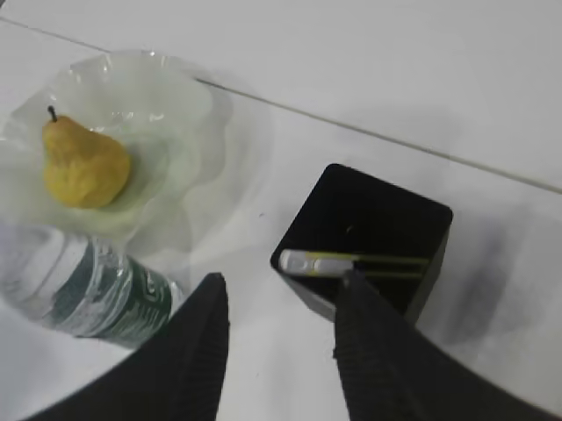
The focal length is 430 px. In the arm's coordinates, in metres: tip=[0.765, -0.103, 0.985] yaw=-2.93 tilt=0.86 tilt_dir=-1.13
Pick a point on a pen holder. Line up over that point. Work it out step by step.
Pen holder: at (369, 219)
Spot straight below the gripper: (349, 340)
Offset right in the image: about 0.023 m
Offset up in the image: about 0.056 m
Image right, in the arm's axes = (cos(yaw), sin(yaw)) = (cos(-2.93), sin(-2.93)) = (-0.978, -0.210)
Image up, in the arm's axes = (-sin(yaw), cos(yaw)) = (0.210, -0.978)
Move = offset right * image right + offset up * image up = 0.023 * (-0.978, -0.210) + 0.056 * (0.210, -0.978) = (-0.011, -0.060) m
New position = tip + move = (0.765, -0.103) + (-0.011, -0.060) = (0.754, -0.163) m
Distance to move = sqrt((-0.011)^2 + (-0.060)^2) = 0.061 m
Lined up before the move (within 0.02 m)? 0.061 >= 0.02, so no
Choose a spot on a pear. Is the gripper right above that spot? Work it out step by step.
Pear: at (83, 162)
Spot straight below the gripper: (349, 340)
Offset right in the image: about -0.213 m
Offset up in the image: about 0.150 m
Image right, in the arm's axes = (cos(yaw), sin(yaw)) = (cos(-2.93), sin(-2.93)) = (-0.978, -0.210)
Image up, in the arm's axes = (-sin(yaw), cos(yaw)) = (0.210, -0.978)
Move = offset right * image right + offset up * image up = -0.213 * (-0.978, -0.210) + 0.150 * (0.210, -0.978) = (0.240, -0.102) m
New position = tip + move = (0.765, -0.103) + (0.240, -0.102) = (1.005, -0.205) m
Distance to move = sqrt(0.240^2 + (-0.102)^2) = 0.261 m
Lined up (within 0.02 m)? 0.261 >= 0.02, so no
